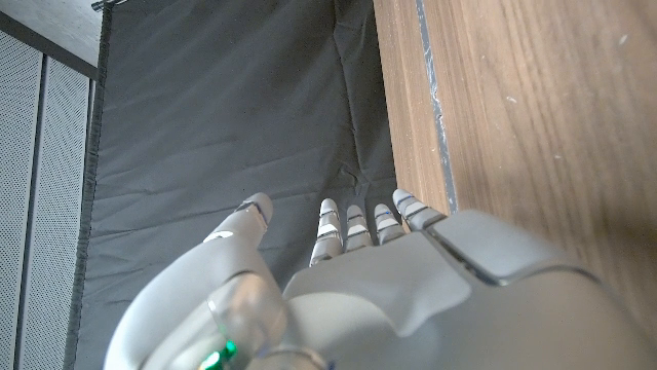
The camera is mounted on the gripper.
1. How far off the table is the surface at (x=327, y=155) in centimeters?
roughly 14.5 centimetres
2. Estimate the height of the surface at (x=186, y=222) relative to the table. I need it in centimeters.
roughly 51.4 centimetres
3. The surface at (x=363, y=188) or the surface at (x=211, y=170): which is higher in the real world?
the surface at (x=211, y=170)
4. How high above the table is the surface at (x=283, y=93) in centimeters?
roughly 24.5 centimetres
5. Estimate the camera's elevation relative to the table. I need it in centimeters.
roughly 9.7 centimetres
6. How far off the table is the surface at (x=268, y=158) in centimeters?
roughly 29.1 centimetres
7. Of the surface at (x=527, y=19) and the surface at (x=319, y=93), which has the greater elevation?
the surface at (x=319, y=93)
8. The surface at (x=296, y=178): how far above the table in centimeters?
roughly 22.3 centimetres
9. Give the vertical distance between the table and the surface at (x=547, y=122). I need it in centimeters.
roughly 0.0 centimetres
